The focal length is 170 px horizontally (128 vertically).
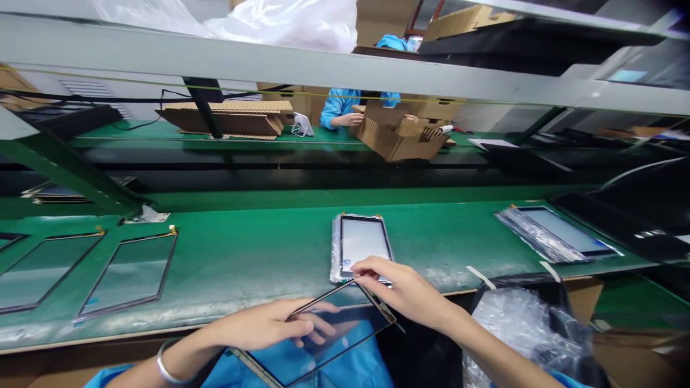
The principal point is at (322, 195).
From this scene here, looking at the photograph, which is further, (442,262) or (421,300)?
(442,262)

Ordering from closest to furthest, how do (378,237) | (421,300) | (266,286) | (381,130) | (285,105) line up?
(421,300) < (266,286) < (378,237) < (381,130) < (285,105)

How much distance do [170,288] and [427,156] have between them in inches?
46.99

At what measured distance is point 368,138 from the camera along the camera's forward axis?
1.022m

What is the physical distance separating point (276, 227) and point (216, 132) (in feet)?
2.679

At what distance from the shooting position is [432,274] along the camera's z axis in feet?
1.396

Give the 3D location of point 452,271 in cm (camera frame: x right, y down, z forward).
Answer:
(32.8, 25.6, 43.5)

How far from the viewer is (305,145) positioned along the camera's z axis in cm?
113.3

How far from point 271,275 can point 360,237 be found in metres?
0.236

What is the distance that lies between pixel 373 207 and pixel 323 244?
25.2 cm

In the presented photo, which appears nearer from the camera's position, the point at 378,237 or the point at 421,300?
the point at 421,300

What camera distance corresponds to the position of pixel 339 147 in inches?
45.13

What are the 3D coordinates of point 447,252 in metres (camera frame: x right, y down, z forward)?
(0.351, 0.215, 0.483)

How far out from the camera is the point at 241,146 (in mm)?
1000

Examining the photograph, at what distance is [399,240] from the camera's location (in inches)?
19.70

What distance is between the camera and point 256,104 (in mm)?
938

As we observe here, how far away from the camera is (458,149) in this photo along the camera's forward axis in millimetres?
1196

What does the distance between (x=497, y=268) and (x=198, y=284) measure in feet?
2.424

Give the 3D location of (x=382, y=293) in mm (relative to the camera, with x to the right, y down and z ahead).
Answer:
(74, 160, 212)

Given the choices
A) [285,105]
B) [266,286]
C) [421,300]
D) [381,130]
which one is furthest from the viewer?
[285,105]

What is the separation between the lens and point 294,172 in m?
1.360

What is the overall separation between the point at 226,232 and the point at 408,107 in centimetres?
151.6
